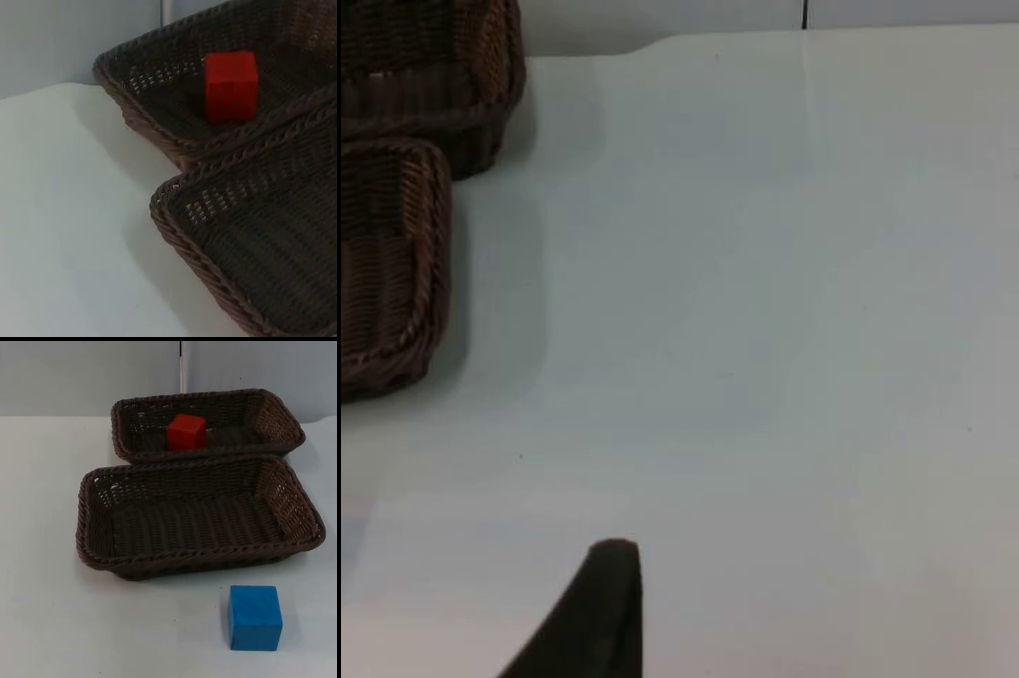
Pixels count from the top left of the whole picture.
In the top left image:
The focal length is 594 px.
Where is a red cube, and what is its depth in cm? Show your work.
Pixel: (232, 84)
Edge pixels: (230, 53), (233, 120)
Size in pixels = √((233 − 230)² + (120 − 53)²) = 67 px
Physical size ≈ 6.8 cm
Distance from the camera = focal length × physical size ÷ size in pixels = 594 × 6.8 ÷ 67 = 60.3 cm
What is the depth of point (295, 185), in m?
0.56
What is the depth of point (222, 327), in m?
0.49
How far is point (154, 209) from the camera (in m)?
0.49
